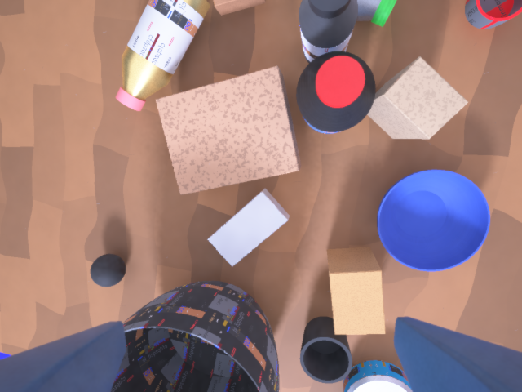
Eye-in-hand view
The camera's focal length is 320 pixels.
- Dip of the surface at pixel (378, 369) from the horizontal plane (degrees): 90
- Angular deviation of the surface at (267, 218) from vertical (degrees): 90
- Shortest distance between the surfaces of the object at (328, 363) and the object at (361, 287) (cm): 1.9
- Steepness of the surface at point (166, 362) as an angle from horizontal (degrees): 69
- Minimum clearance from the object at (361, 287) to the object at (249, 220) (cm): 6.1
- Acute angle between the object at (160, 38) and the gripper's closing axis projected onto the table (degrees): 55
